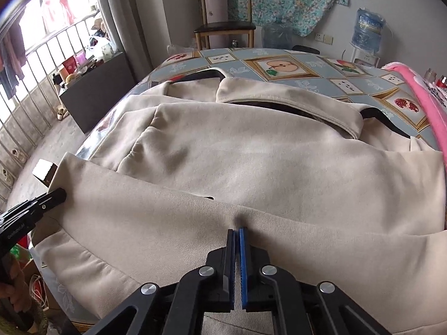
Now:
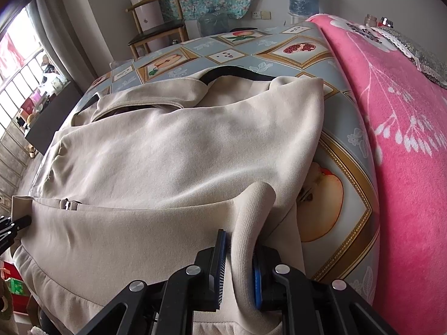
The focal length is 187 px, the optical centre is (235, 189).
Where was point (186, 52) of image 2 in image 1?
[301, 64]
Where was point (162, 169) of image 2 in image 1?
[362, 202]
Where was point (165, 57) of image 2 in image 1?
[276, 60]
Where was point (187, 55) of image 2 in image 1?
[303, 68]
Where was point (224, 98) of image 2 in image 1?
[375, 140]
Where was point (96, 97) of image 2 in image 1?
[211, 73]
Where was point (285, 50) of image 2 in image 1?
[396, 102]
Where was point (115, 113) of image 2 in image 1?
[270, 107]
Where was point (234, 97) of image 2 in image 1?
[382, 142]
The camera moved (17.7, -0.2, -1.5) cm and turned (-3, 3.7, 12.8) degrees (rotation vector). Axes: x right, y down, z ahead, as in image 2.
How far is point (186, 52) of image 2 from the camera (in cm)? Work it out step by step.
Match in image 1: (301, 64)
Lens distortion: too large to triangulate
Estimated depth ≈ 34.8 cm
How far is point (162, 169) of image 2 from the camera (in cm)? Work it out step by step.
Match in image 1: (362, 202)
Lens distortion: too large to triangulate
Estimated depth ≈ 16.6 cm
